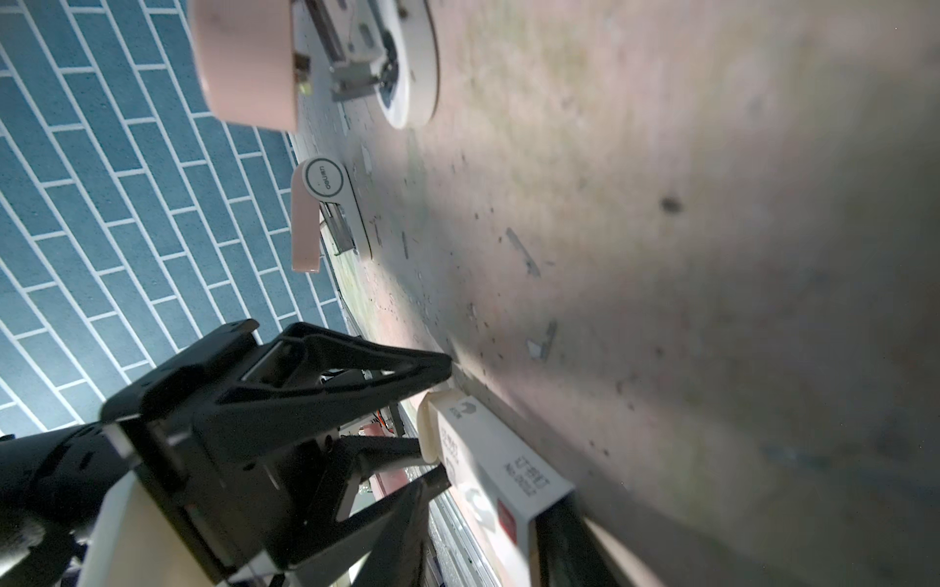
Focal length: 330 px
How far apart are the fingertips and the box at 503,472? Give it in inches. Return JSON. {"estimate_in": 0.5}
